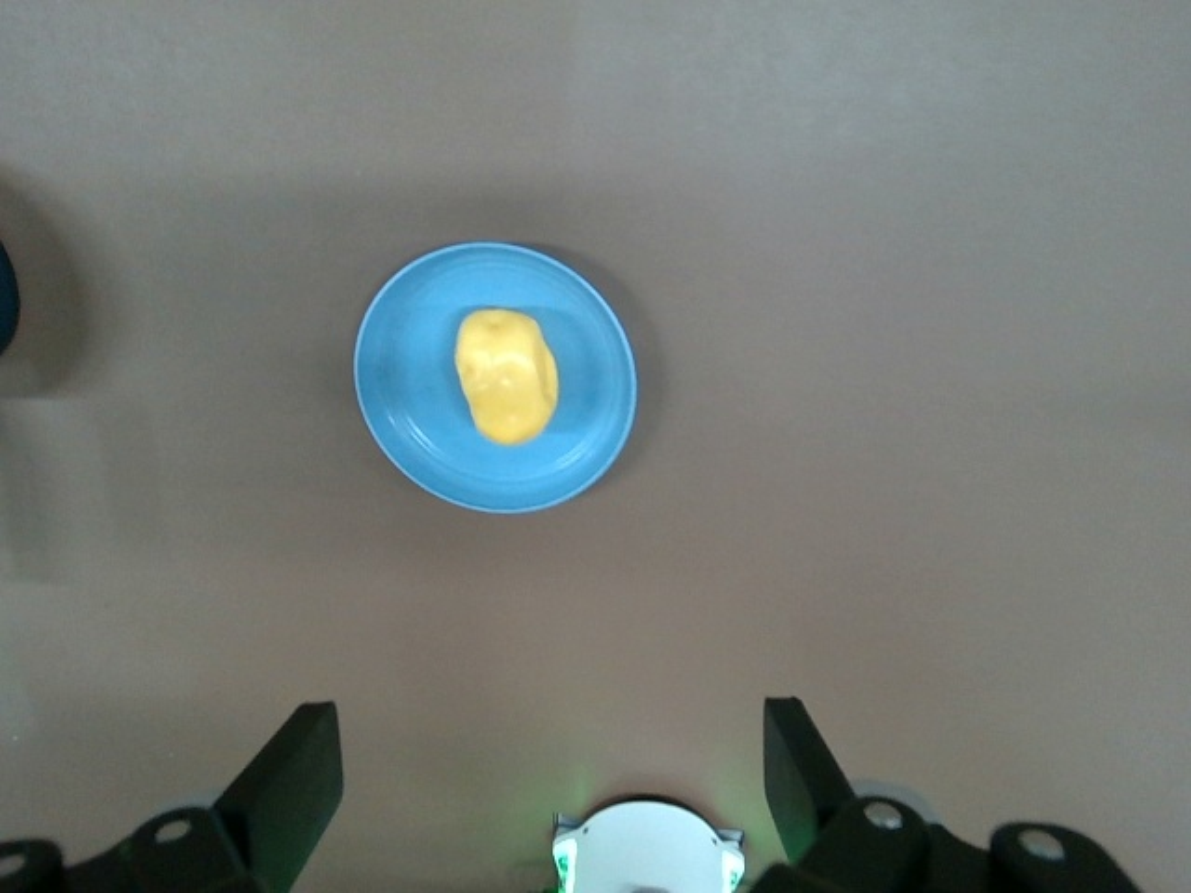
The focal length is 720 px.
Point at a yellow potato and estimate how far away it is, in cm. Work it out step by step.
Position in the image: (508, 373)
Edge pixels: (486, 309), (530, 440)
Size in pixels = √((530 - 486)² + (440 - 309)²) = 138 px
True size ≈ 9.0 cm
Distance from the camera = focal length · true size / size in pixels = 720 · 9.0 / 138 = 47.0 cm
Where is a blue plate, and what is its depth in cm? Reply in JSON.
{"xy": [587, 436], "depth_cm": 52.5}
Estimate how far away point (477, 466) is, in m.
0.544
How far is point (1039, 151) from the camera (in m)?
0.433
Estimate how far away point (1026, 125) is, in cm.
42.8
